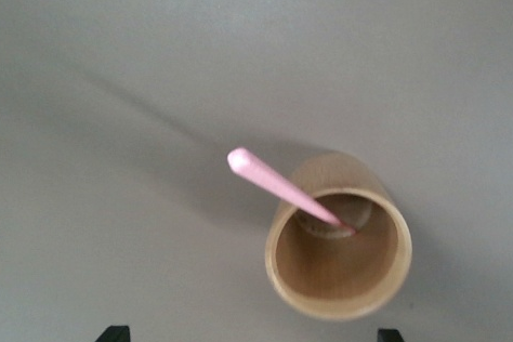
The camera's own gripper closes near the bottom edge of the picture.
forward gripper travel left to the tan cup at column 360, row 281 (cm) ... 10.8
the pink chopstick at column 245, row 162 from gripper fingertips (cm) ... 7.0
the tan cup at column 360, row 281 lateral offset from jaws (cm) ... 6.1 to the right
